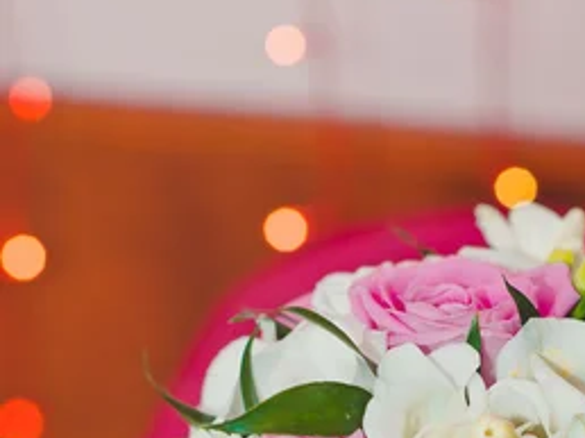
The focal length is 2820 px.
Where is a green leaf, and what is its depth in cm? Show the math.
Position in the image: (304, 411)
Edge pixels: (212, 427), (368, 402)
Span in pixels = sqrt((368 - 212)^2 + (427 - 402)^2) = 158 px
Physical span ≈ 4.1 cm
Depth = focal length * physical span / span in pixels = 2820 * 4.1 / 158 = 73.2 cm
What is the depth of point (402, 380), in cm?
72.8
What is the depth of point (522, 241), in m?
0.827
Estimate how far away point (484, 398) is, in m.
0.729
